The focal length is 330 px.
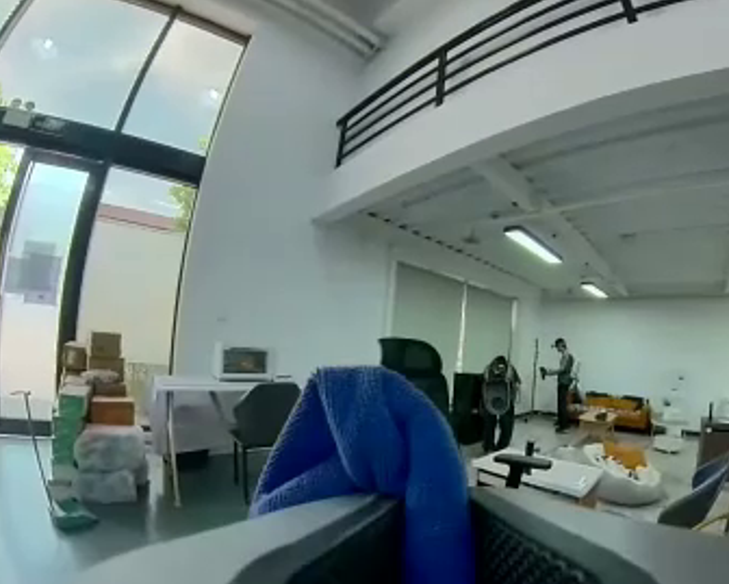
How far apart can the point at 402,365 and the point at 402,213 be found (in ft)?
9.076

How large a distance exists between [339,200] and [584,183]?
7.198ft

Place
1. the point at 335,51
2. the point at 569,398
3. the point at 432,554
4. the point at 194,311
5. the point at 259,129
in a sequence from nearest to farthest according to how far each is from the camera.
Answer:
the point at 432,554
the point at 194,311
the point at 259,129
the point at 335,51
the point at 569,398

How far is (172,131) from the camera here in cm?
300.0

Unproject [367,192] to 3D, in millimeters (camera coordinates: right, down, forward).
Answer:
(15, -842, 2761)

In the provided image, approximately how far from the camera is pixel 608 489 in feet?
6.723

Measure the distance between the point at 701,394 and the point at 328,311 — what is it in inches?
220.08

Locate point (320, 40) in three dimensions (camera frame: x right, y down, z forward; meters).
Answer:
(-0.645, -3.100, 3.655)

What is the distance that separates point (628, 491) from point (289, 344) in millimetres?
3534

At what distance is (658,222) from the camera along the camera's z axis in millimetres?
2561

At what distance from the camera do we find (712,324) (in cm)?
330.5

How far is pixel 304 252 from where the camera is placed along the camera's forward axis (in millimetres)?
3514

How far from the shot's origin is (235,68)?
332.1 centimetres

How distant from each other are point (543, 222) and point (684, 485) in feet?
10.972

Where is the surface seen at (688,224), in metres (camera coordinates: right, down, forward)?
(3.259, -0.818, 2.384)

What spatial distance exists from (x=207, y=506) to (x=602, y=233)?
4439 mm

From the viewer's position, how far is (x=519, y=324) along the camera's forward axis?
17.675ft

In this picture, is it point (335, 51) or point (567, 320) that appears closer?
point (335, 51)

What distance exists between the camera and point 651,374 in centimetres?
389.1

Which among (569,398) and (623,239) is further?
(569,398)

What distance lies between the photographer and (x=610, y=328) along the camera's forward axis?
453.1cm

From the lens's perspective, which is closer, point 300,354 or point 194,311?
point 194,311

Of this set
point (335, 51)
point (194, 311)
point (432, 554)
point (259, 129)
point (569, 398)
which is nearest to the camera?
point (432, 554)
